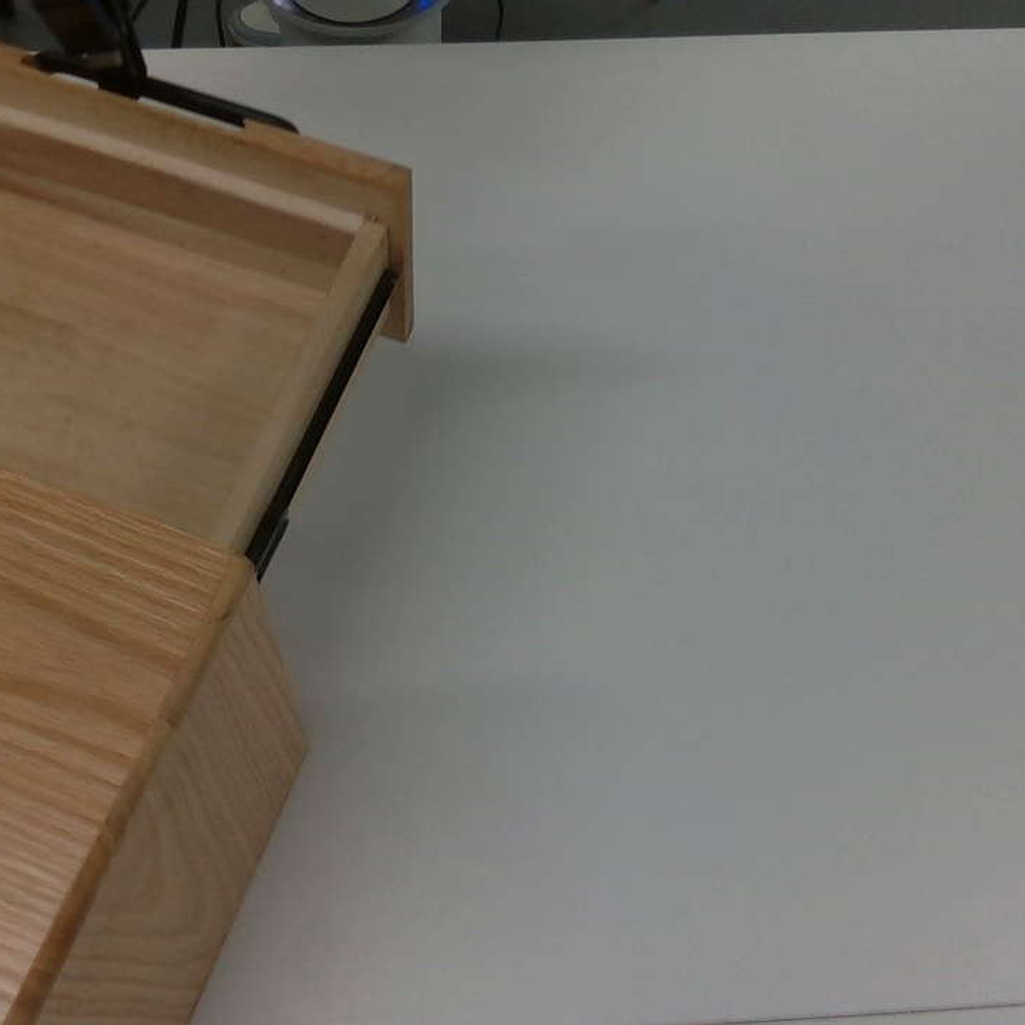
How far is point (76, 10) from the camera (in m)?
0.62
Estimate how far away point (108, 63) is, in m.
0.69
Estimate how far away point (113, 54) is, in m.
0.69
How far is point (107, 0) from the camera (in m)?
0.66
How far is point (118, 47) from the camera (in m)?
0.69
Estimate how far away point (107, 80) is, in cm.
69.7
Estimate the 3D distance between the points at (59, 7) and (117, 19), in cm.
5.9
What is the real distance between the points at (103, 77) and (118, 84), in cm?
0.9
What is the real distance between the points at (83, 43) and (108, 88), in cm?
4.2
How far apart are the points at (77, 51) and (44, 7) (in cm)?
4.7
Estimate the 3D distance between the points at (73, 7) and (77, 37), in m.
0.04
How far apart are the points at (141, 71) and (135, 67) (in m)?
0.004
